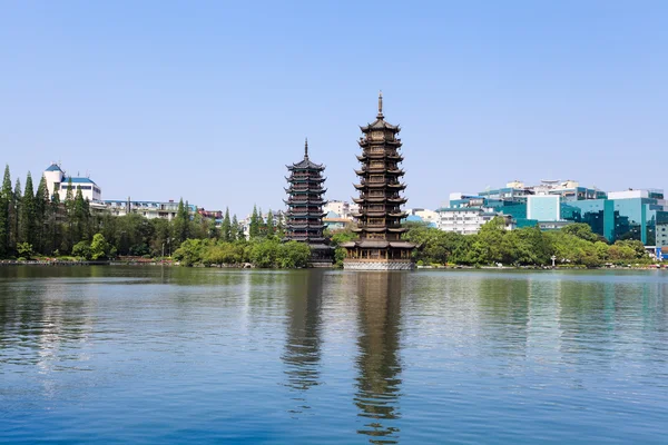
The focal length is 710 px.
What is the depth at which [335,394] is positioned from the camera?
1698cm

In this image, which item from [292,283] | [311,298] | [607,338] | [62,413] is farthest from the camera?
[292,283]

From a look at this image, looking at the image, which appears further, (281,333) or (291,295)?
(291,295)

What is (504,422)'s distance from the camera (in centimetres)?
1479

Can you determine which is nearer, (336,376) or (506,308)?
(336,376)

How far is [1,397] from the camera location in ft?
53.4

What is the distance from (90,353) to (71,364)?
1.93 metres

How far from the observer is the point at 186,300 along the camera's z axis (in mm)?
43219

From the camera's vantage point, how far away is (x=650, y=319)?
3512 cm

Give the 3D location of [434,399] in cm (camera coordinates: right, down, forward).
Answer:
(236, 416, 1659)

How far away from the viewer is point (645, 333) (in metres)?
29.5

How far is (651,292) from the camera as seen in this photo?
196 ft

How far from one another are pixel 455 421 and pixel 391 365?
19.8 feet

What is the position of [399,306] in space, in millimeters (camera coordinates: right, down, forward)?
(3753, 4844, 40781)

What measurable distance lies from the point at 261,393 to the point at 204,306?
23.1 m

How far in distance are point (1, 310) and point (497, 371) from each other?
86.6 ft

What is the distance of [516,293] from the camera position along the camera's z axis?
53.6m

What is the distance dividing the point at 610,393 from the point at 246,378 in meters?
9.24

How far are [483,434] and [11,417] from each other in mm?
9609

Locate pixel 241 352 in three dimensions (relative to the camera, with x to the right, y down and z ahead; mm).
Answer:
(-3032, 4230, 23078)

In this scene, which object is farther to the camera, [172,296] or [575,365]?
[172,296]

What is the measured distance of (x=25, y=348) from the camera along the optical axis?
23250 millimetres

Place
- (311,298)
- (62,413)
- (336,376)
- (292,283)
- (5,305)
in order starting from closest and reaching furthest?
(62,413), (336,376), (5,305), (311,298), (292,283)
